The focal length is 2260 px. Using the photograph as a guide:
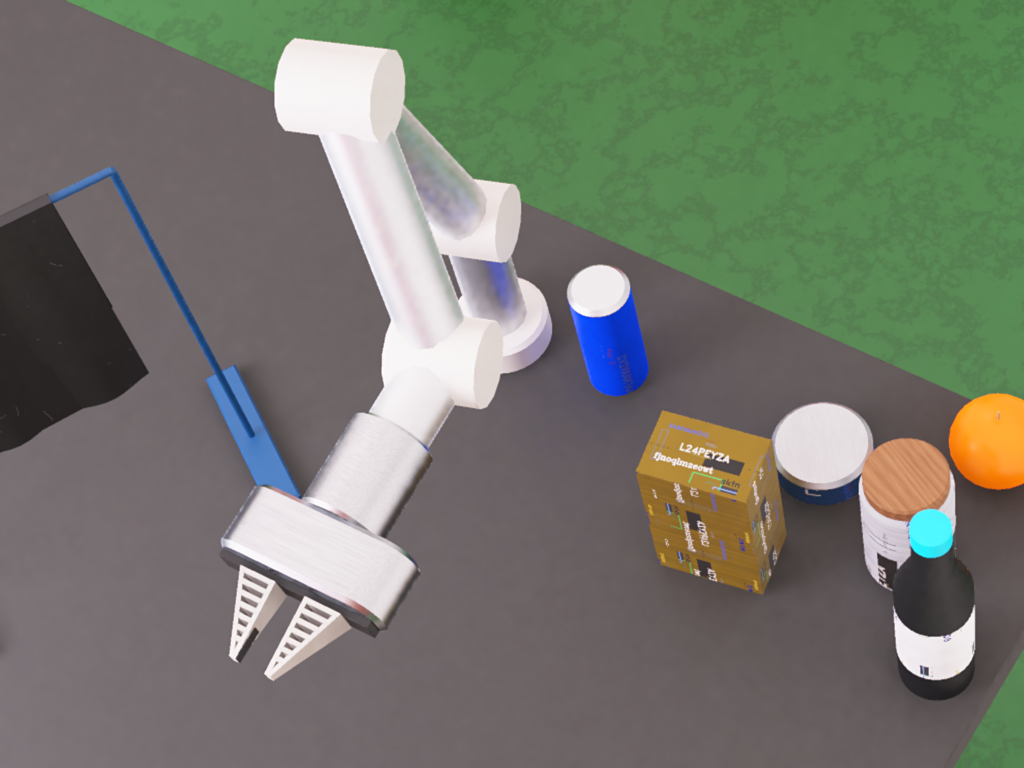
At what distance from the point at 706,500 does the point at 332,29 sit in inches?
59.64

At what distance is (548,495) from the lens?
1941 millimetres

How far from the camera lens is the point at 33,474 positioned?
204.6 centimetres

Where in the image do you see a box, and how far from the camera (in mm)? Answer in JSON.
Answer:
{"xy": [713, 501], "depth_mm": 1745}

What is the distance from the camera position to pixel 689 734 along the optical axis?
1.801 meters

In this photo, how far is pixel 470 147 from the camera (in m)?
2.940

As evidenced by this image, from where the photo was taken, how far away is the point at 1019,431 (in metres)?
1.816

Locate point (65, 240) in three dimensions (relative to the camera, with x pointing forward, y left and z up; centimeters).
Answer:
(171.6, 33.9, 10.9)

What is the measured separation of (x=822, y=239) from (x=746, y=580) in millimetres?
1001

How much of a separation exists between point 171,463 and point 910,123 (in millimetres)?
1210

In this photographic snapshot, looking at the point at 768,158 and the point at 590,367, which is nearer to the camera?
the point at 590,367

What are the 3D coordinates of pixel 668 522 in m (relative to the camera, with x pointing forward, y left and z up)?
(1.810, -0.125, -0.111)

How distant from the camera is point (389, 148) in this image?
158.7 cm

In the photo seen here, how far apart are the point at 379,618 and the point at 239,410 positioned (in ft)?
1.469

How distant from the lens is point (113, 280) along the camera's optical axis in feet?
7.054

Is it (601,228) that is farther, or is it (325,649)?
(601,228)

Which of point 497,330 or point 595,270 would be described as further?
point 595,270

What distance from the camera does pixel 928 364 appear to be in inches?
104.16

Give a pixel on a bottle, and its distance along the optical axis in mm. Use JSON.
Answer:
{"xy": [934, 612], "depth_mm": 1658}
